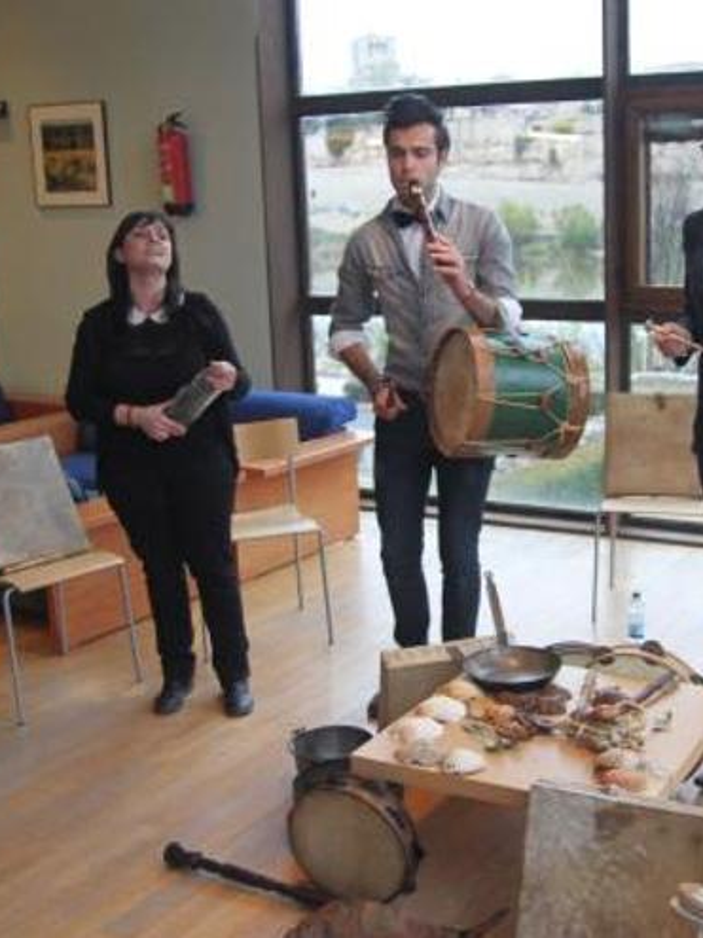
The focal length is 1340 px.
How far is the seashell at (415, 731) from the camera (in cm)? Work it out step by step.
Opposite edges: (395, 731), (443, 731)
True size ~ 10.3 cm
Size in pixels = 443 - 395 = 48 px
Depth = focal length * true size / size in pixels = 1340 * 10.3 / 48 = 287.5 cm
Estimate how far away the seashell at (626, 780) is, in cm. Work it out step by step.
Opposite edges: (596, 778), (650, 784)
True size ~ 10.5 cm
Size in pixels = sqrt((650 - 596)**2 + (784 - 778)**2) = 54 px
Depth = focal length * true size / size in pixels = 1340 * 10.5 / 54 = 260.6 cm
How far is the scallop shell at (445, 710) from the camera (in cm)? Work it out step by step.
Opposite edges: (422, 701), (464, 719)
True size ~ 9.9 cm
Size in pixels = sqrt((464 - 422)**2 + (719 - 701)**2) = 46 px
Depth = focal length * true size / size in pixels = 1340 * 9.9 / 46 = 288.4 cm
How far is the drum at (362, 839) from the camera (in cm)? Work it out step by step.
Opposite edges: (287, 839), (418, 839)
True size ~ 27.4 cm
Size in pixels = 418 - 287 = 131 px
Depth = focal length * true size / size in pixels = 1340 * 27.4 / 131 = 280.3 cm
